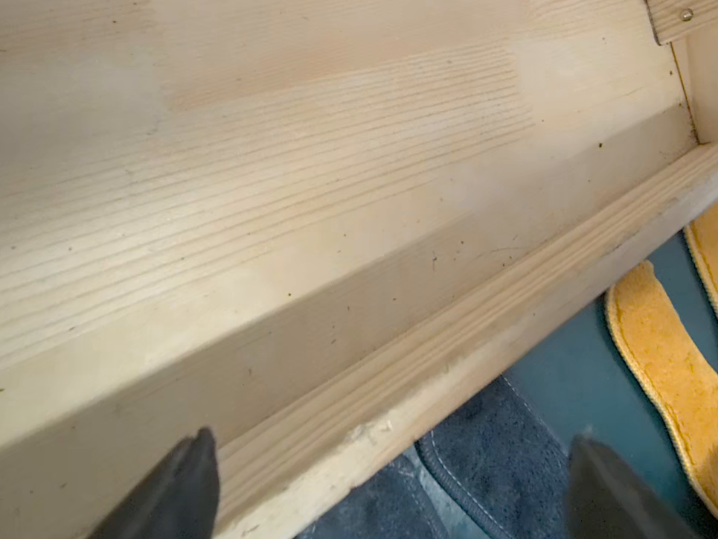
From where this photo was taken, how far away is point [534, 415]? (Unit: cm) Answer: 27.2 centimetres
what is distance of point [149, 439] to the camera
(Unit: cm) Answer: 18.5 centimetres
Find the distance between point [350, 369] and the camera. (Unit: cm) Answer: 21.7 centimetres
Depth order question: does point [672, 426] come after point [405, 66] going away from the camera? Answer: Yep
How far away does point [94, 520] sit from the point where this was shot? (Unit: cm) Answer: 17.9 centimetres
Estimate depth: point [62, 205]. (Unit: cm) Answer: 17.1 centimetres
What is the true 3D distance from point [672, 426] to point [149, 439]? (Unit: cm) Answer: 31.2 centimetres
